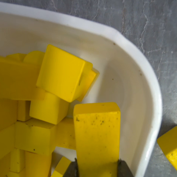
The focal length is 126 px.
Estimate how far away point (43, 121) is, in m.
0.133
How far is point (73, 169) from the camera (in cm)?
8.2
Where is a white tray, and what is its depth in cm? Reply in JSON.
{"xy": [147, 80], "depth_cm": 7.4}
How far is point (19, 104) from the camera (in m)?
0.126
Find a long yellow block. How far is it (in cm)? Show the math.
Location: (97, 134)
Edges: (76, 156), (118, 156)
Span in pixels = 118 - 76 = 42 px
Physical span ≈ 2.7 cm
Depth = focal length · physical span / span in pixels = 126 · 2.7 / 42 = 8.1 cm
